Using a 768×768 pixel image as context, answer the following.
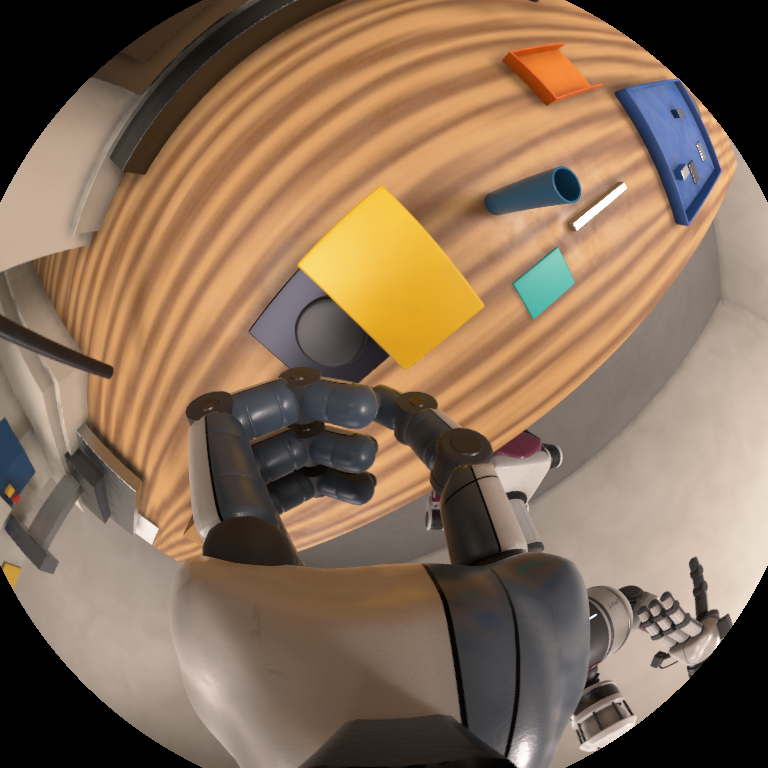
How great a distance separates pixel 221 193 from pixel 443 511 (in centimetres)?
36.5

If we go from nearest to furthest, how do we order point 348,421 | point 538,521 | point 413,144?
point 348,421 → point 413,144 → point 538,521

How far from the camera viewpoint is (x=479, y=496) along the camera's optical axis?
2.69 inches

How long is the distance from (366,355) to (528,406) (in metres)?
0.282

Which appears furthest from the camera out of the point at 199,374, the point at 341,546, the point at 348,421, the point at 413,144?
the point at 341,546

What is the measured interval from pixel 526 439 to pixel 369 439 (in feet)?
2.759

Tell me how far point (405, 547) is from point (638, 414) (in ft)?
7.826

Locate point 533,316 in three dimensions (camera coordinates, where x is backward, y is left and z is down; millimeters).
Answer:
(-288, -196, -89)

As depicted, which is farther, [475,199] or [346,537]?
[346,537]

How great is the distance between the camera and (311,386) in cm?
8.5

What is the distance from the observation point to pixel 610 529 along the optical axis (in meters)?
1.085

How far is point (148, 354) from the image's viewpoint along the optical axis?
293mm

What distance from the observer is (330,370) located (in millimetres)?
251

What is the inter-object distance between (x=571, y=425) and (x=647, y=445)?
858 millimetres

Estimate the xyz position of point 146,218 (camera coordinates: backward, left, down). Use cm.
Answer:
(-19.2, 33.5, -23.4)

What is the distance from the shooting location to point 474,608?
0.072 feet

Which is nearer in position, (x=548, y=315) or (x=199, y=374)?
(x=548, y=315)

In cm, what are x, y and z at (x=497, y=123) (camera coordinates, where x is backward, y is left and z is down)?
(-16.8, -13.5, -31.0)

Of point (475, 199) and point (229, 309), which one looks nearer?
point (475, 199)

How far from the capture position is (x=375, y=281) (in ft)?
0.469

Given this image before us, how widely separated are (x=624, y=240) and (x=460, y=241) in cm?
29.6

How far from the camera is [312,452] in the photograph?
95 mm

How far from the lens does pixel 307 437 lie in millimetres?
94
